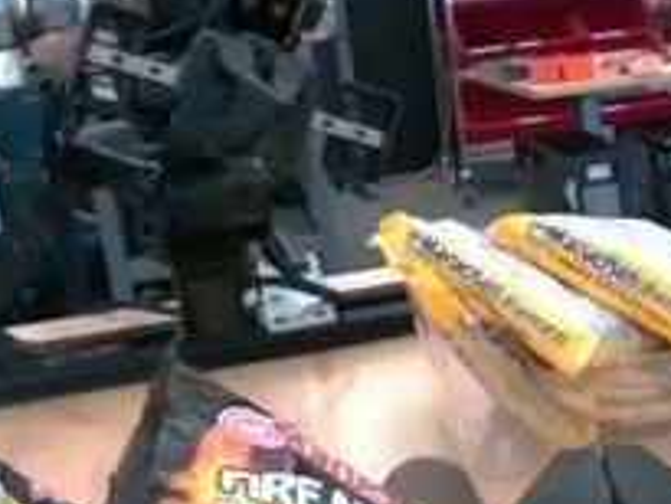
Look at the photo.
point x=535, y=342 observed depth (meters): 0.51
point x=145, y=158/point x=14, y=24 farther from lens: point x=14, y=24
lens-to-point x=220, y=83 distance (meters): 0.58
